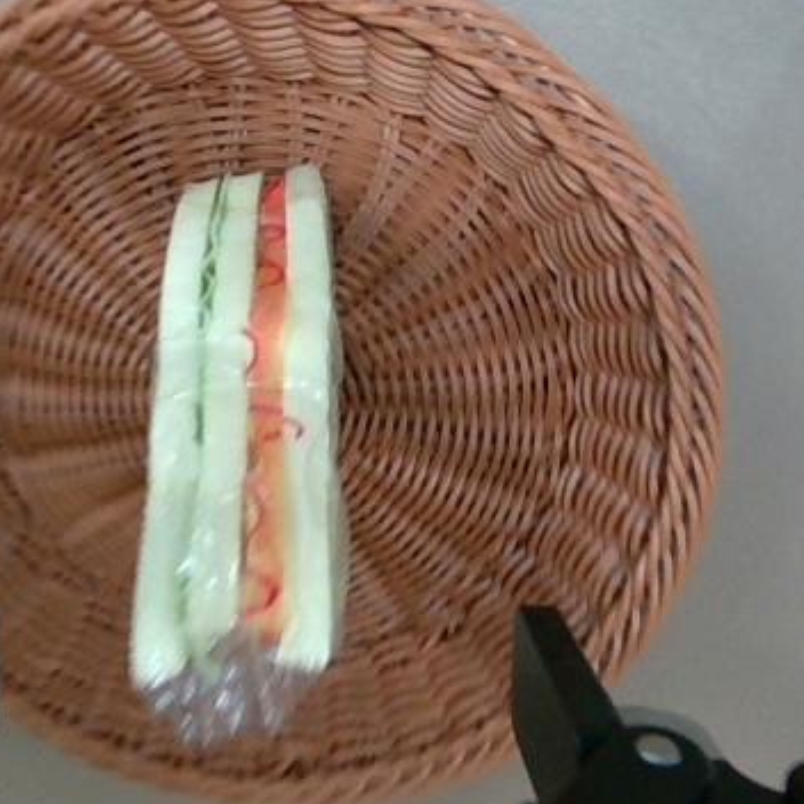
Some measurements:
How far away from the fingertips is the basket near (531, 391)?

Approximately 173 millimeters.

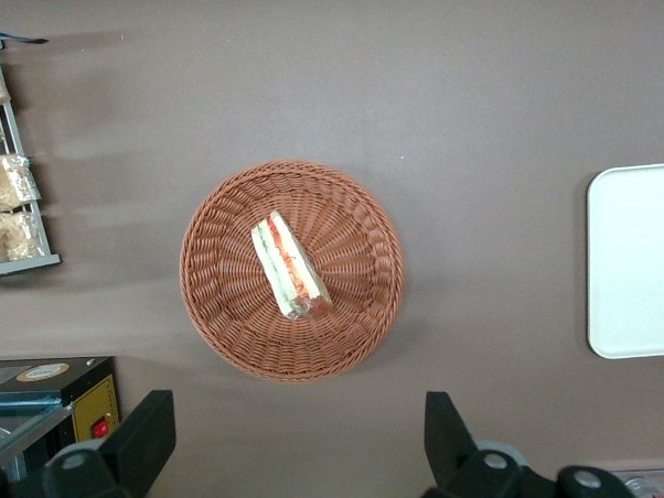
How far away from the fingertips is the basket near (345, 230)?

Approximately 436 millimeters.

